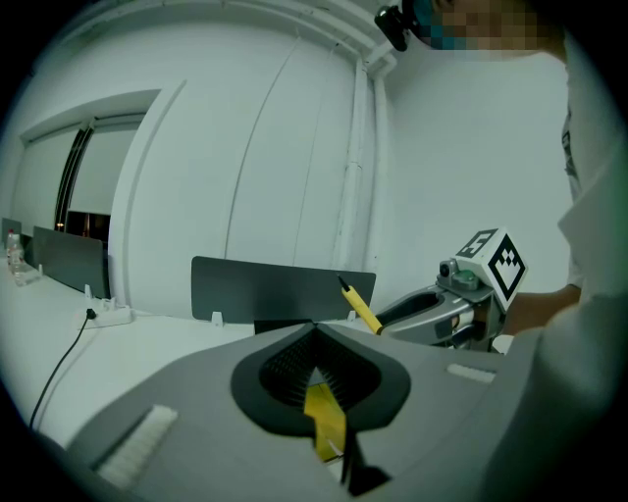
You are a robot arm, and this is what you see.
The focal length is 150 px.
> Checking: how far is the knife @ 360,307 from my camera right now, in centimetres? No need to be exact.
15 cm.
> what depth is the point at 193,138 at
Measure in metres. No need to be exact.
0.45 m.
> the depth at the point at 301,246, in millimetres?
700 mm.
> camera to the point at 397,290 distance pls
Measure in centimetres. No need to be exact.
81 cm.
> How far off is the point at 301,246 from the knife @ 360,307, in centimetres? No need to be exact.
56 cm.
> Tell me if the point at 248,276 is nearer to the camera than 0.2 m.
Nope.
